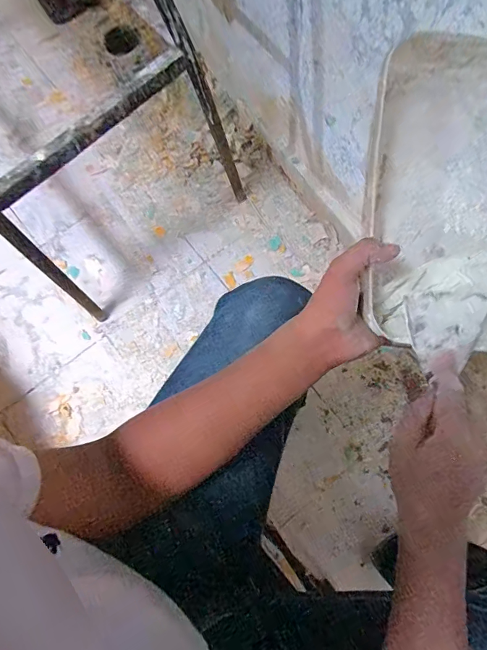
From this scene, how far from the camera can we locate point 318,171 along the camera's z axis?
3.135ft

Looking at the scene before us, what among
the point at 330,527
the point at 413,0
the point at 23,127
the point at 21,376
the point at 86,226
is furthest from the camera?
the point at 23,127

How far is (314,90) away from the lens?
0.816m

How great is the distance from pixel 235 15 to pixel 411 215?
2.650 feet

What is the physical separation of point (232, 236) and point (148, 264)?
23.3 cm

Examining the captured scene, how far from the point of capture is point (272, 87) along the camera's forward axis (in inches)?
38.98

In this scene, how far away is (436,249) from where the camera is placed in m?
0.406

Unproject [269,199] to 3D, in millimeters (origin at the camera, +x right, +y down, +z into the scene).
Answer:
(74, -330, 1119)

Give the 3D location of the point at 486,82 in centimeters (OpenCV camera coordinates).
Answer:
(23.3, -22.9, 39.3)

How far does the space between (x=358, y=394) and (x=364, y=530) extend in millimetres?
302

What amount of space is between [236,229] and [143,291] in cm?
29.1

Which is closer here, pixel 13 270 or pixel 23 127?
pixel 13 270

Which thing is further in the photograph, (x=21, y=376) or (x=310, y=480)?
(x=21, y=376)

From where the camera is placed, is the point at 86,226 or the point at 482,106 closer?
the point at 482,106

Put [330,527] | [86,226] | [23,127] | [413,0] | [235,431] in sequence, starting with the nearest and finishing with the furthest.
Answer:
[235,431] < [413,0] < [330,527] < [86,226] < [23,127]

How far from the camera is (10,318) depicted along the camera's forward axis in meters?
1.086

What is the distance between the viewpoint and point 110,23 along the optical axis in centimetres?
131.4

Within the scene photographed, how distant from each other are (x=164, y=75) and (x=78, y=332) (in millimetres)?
629

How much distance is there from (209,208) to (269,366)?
0.833 m

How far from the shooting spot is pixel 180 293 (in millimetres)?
1089

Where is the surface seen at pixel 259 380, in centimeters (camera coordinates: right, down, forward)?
(1.6, 5.4, 38.7)

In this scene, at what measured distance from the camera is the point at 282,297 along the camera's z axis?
464 millimetres

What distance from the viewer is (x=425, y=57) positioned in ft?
1.263
